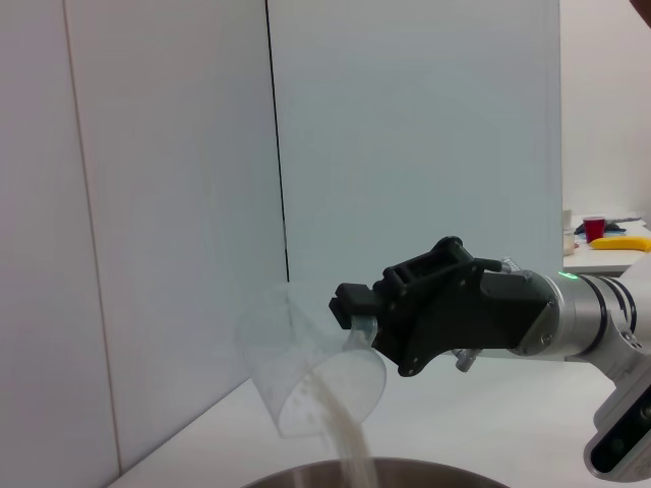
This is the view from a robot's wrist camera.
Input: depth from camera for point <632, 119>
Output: roughly 245 centimeters
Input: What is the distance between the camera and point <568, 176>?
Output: roughly 257 centimeters
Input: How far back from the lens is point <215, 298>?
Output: roughly 78 centimeters
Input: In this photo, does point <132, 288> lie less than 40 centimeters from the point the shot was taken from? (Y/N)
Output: N
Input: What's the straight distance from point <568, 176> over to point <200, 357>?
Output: roughly 221 centimeters
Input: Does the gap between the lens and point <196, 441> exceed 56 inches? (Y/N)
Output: N
